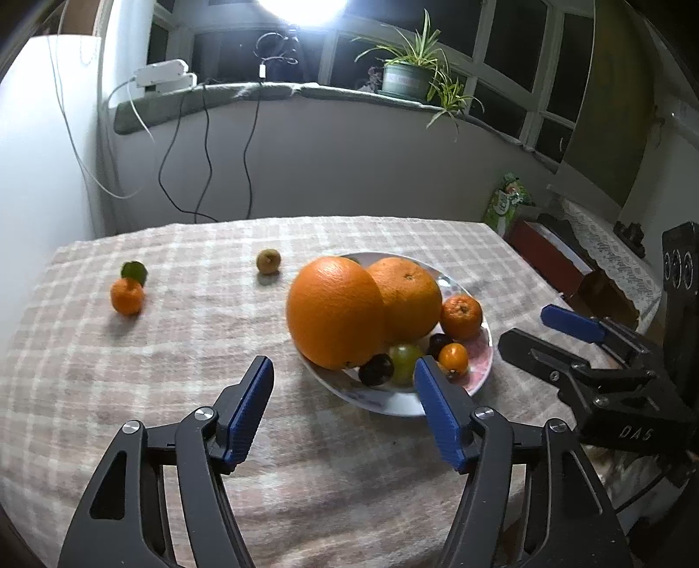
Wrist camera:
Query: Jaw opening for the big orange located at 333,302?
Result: Around 2.3 inches, I'd say.
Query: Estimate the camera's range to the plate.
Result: Maybe 6.6 inches.
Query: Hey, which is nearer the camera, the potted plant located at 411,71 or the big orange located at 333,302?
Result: The big orange is closer to the camera.
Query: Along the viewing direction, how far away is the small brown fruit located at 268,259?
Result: About 10.6 inches from the camera.
